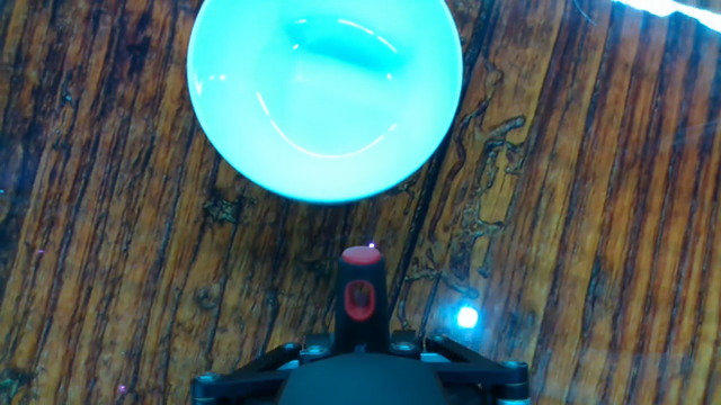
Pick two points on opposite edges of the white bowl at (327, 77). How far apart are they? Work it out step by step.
Actual span: about 15.0 cm
Edges: (192, 101), (457, 101)
Span in the image = 457 - 192 = 265 px
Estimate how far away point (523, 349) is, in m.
0.36
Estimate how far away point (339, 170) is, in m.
0.33
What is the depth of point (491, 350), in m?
0.36
